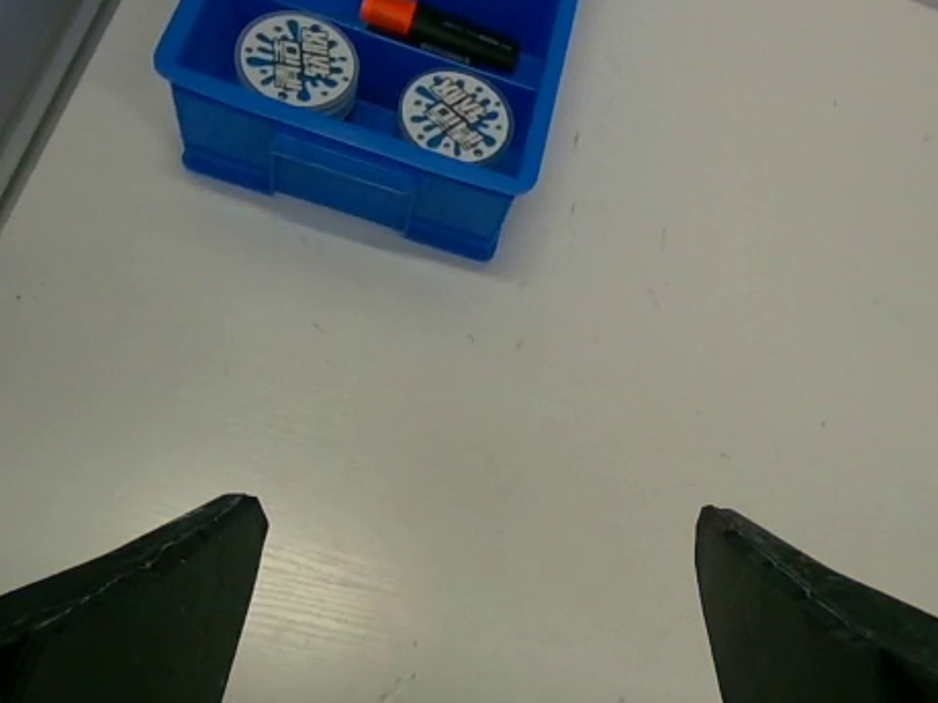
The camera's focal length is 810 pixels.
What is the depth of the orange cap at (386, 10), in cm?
50.4
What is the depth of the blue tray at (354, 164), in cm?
41.4
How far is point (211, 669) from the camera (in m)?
0.127
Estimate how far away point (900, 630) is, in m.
0.085
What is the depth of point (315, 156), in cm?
42.1
